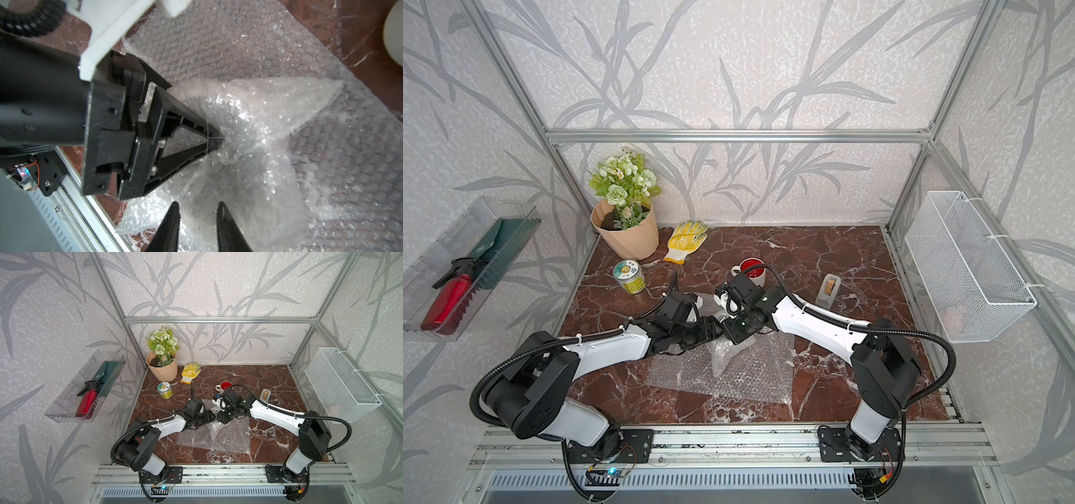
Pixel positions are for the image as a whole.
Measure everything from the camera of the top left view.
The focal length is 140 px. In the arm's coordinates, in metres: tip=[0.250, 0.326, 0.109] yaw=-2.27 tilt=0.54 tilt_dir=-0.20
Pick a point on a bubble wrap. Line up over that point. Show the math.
Bubble wrap: pixel (327, 152)
Spot straight below the gripper: (217, 167)
Gap right in the picture ~ 0.121 m
Gap up in the picture ~ 0.026 m
Picture right, in the arm's axes = (cos(yaw), sin(yaw)) = (cos(-2.27), sin(-2.27)) = (-0.644, -0.765)
Picture up, in the arm's axes = (-sin(yaw), cos(yaw)) = (0.765, -0.644)
Move = gap right * picture right + gap up * picture up = 0.121 * (-0.644, -0.765) + 0.026 * (0.765, -0.644) = (-0.058, -0.109) m
Target = tip + move = (0.250, 0.326) + (-0.058, -0.109) = (0.192, 0.217) m
Distance to move = sqrt((-0.058)**2 + (-0.109)**2) = 0.123 m
Lined up before moving (within 0.02 m)? 0.123 >= 0.02, so no
